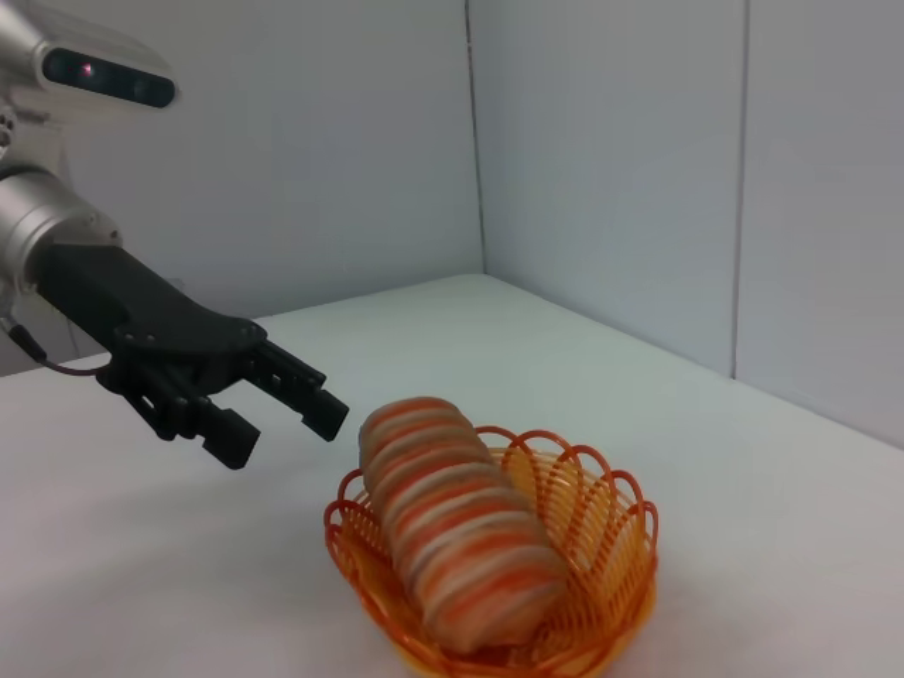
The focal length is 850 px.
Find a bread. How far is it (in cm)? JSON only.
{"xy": [475, 561], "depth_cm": 33.8}
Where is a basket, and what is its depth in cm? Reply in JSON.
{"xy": [591, 507], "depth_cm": 41.6}
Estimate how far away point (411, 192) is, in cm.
89.7
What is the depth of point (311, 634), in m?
0.391
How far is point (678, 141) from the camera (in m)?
0.614
